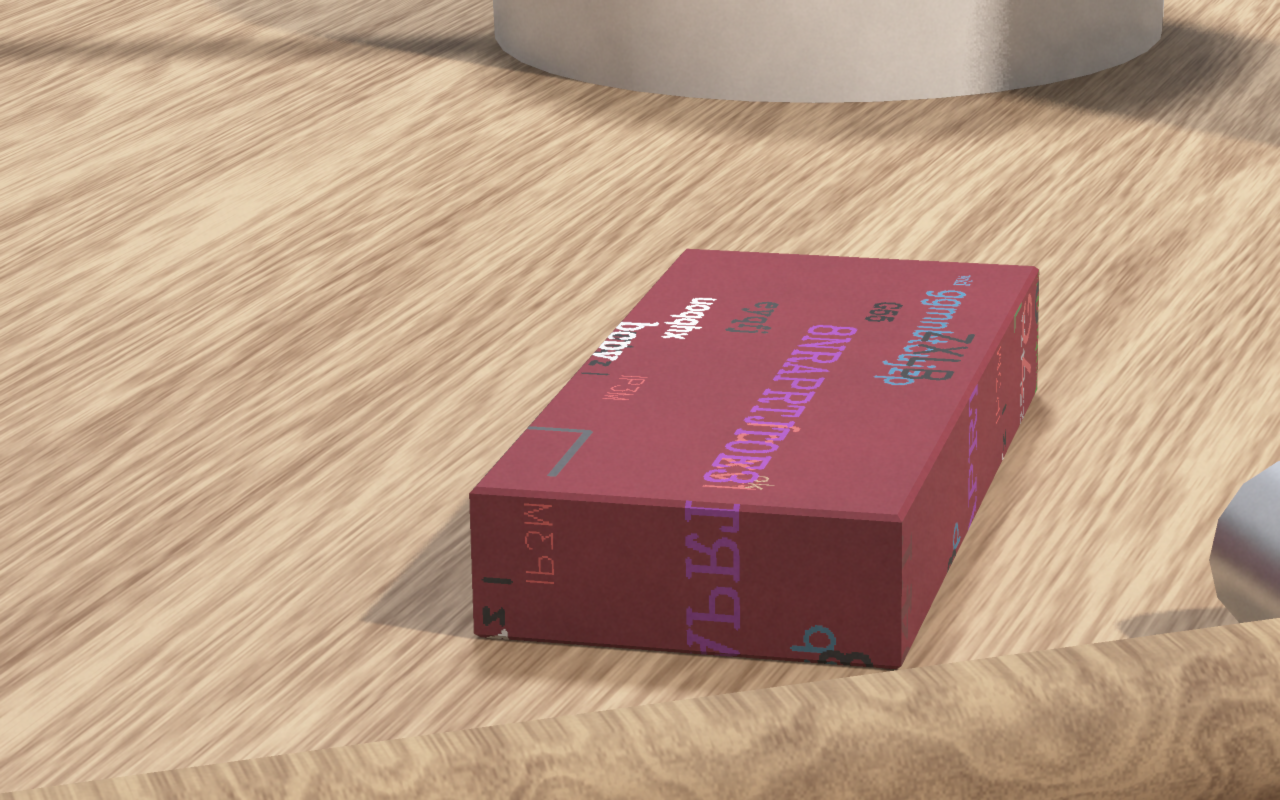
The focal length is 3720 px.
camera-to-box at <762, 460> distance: 53.4 centimeters.
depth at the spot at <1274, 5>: 93.7 centimeters.
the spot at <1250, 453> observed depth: 60.4 centimeters.
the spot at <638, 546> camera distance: 52.1 centimeters.
